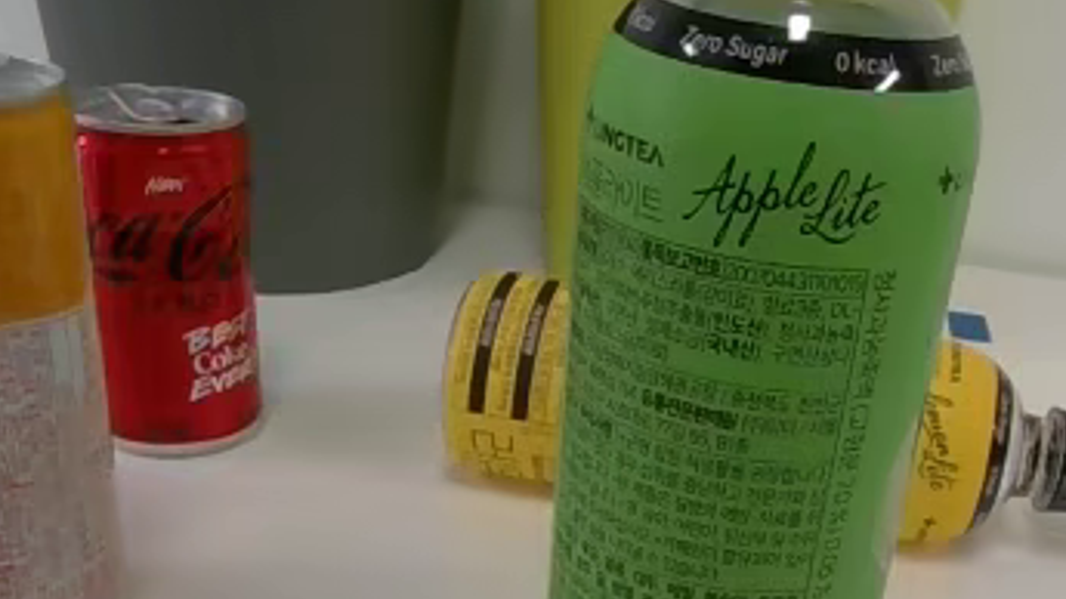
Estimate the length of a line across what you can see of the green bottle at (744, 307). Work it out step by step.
Physical span ≈ 5.8 cm
Opposite edges: (573, 274), (931, 345)
Apparent span = √((931 − 573)² + (345 − 274)²) = 365 px
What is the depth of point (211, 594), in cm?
32.1
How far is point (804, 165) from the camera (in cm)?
16.6
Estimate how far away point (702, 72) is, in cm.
16.6
